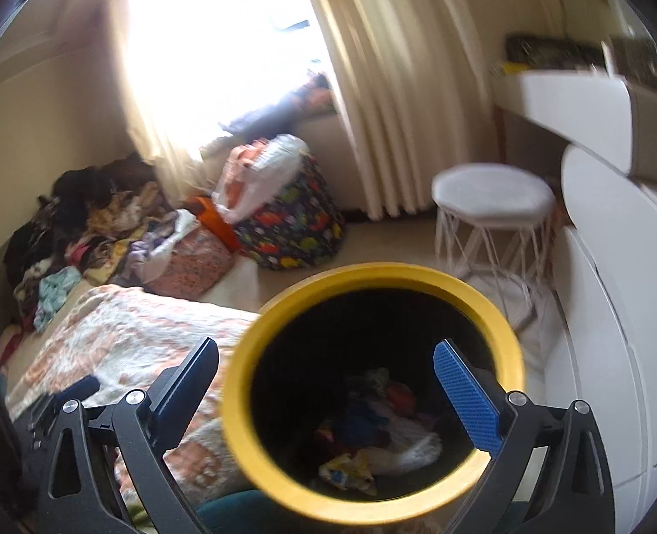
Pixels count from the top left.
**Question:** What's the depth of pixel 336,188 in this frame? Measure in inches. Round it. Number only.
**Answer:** 55

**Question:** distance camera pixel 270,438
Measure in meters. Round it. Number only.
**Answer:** 0.21

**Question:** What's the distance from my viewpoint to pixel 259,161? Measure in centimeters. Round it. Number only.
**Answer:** 104

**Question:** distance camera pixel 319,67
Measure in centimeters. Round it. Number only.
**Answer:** 110

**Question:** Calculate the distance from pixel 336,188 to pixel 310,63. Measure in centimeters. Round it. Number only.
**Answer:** 75

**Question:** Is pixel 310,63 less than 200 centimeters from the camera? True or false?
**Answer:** True

